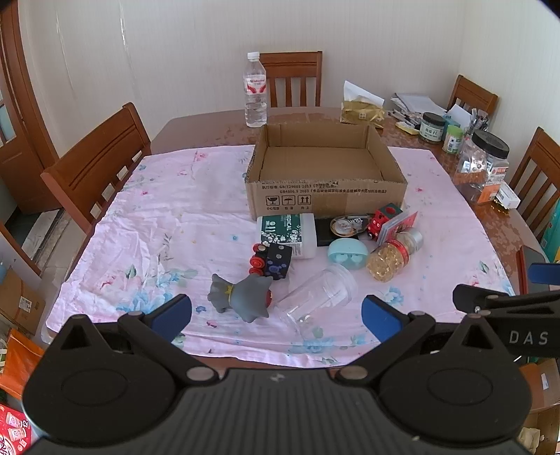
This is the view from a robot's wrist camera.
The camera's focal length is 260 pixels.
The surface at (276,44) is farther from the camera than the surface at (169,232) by 720 millimeters.
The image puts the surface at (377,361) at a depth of 63 millimeters.
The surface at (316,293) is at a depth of 281 millimeters.
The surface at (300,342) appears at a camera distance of 284 millimeters.
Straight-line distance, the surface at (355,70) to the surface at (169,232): 1400 millimeters.
